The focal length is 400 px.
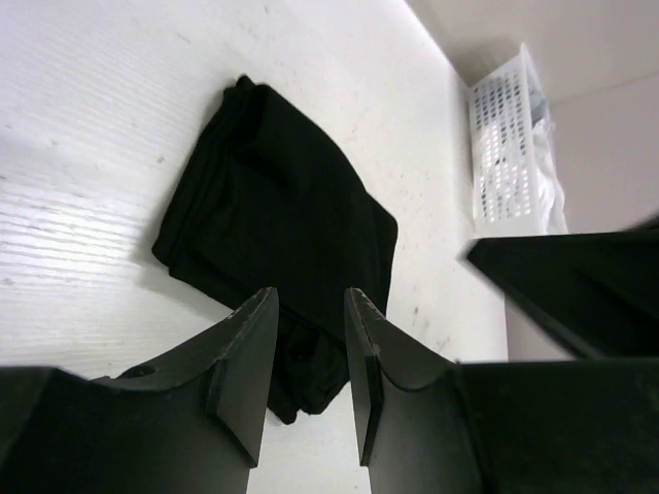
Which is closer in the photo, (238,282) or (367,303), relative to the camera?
(367,303)

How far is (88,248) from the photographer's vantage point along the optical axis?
0.199 meters

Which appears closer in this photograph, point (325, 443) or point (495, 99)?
point (325, 443)

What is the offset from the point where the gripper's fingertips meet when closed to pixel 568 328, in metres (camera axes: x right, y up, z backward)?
(0.099, -0.013, -0.003)

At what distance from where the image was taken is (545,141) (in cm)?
79.5

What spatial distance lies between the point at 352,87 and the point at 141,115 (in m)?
0.247

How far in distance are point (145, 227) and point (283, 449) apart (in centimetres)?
18.2

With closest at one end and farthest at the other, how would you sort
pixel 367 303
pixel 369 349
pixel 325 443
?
pixel 369 349, pixel 367 303, pixel 325 443

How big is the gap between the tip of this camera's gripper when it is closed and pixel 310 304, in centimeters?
14.3

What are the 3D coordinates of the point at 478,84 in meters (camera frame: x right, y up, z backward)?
(0.274, 0.294, -0.698)

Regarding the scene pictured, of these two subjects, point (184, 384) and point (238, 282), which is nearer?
point (184, 384)

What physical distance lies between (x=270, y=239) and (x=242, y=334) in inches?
7.08

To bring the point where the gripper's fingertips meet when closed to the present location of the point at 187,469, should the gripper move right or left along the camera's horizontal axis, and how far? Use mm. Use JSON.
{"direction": "left", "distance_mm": 17}

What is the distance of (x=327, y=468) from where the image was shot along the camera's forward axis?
0.321m

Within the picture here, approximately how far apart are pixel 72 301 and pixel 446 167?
0.530m

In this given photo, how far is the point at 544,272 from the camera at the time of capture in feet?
0.510

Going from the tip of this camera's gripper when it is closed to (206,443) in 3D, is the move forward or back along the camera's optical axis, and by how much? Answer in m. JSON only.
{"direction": "back", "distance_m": 0.082}

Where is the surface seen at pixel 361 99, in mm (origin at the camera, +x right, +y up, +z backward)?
(43, 164, -428)

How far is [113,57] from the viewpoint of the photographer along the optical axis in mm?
220

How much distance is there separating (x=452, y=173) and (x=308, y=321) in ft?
1.408

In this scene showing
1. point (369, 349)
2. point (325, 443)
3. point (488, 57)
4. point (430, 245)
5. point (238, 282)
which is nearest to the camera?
point (369, 349)

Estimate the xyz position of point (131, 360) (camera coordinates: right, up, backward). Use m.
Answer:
(-0.100, -0.057, -0.210)

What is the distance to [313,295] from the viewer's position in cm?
29.6

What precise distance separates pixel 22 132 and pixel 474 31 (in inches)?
26.35

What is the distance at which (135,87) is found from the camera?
22.8cm

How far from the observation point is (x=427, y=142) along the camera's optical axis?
554mm

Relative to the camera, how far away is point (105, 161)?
21.0 centimetres
